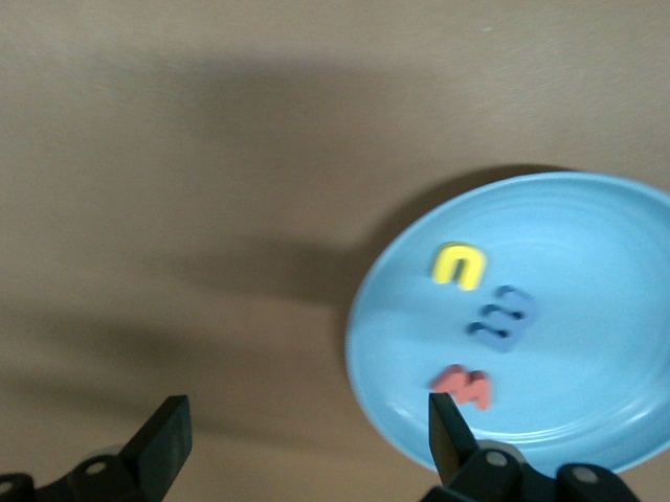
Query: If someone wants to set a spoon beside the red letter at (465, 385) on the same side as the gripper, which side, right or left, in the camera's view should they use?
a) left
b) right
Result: a
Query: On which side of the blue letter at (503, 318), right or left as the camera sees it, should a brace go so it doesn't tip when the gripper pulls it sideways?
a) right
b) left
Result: b
